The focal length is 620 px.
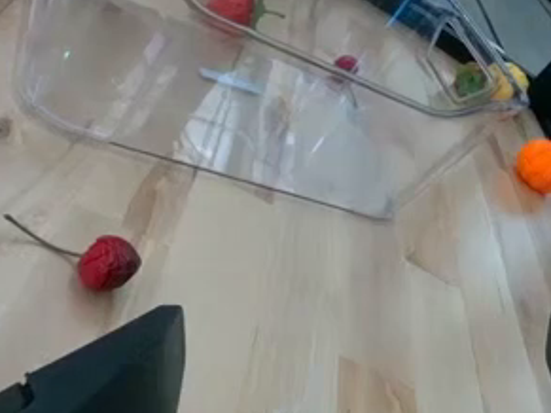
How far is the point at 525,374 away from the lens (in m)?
0.285

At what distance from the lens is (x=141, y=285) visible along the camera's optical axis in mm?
208

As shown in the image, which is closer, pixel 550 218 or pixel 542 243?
pixel 542 243

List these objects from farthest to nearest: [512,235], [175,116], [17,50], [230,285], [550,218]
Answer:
[550,218]
[512,235]
[175,116]
[17,50]
[230,285]

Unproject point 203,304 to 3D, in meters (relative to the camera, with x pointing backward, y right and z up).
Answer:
(-0.216, -0.025, -0.034)

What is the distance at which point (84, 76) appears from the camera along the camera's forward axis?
0.257 metres

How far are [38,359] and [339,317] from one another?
11.7 cm

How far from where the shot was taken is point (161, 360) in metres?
0.092

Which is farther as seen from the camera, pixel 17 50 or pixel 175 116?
pixel 175 116

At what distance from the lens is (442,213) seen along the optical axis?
0.337 metres

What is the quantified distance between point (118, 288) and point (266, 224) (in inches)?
2.96

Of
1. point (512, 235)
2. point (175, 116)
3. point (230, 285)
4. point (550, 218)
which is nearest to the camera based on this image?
point (230, 285)

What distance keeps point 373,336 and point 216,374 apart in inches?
3.02

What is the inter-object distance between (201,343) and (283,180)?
0.100m

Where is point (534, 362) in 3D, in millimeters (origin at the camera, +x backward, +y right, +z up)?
(-294, 129, -78)

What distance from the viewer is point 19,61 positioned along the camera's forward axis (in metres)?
0.244

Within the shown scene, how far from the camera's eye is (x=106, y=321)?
193 millimetres

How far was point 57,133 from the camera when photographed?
9.10 inches

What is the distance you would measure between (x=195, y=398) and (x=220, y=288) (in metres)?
0.045

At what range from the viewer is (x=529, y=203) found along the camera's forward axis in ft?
1.323

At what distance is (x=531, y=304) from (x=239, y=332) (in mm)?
188

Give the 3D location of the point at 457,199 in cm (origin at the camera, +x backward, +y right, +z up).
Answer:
(-35.5, 10.7, 0.4)

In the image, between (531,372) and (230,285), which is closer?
(230,285)
